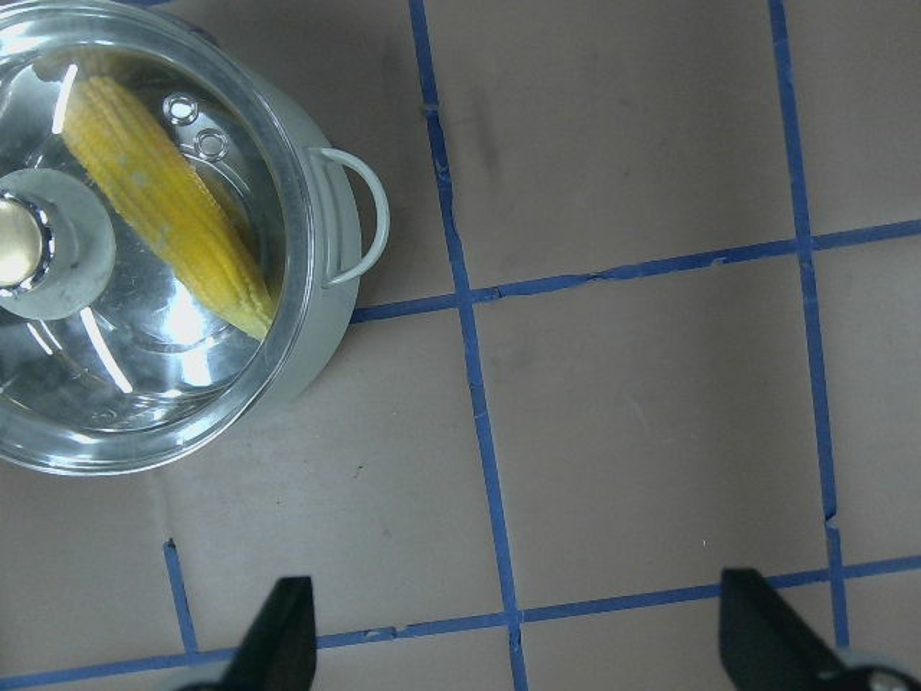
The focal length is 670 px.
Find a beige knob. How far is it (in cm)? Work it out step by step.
Position in the image: (20, 231)
Edge pixels: (22, 205), (22, 281)
Span in pixels = 281 − 205 = 76 px
Actual span ≈ 3.2 cm
Depth = focal length × actual span / span in pixels = 670 × 3.2 / 76 = 28.2 cm
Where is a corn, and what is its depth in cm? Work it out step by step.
Position in the image: (117, 140)
Edge pixels: (139, 234), (203, 183)
Span in pixels = √((203 − 139)² + (234 − 183)²) = 82 px
Actual span ≈ 4.7 cm
Depth = focal length × actual span / span in pixels = 670 × 4.7 / 82 = 38.4 cm
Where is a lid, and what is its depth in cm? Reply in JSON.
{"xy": [151, 180], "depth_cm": 37.4}
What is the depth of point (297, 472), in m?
0.488
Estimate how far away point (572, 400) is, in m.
0.474
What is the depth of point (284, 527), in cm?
49.3
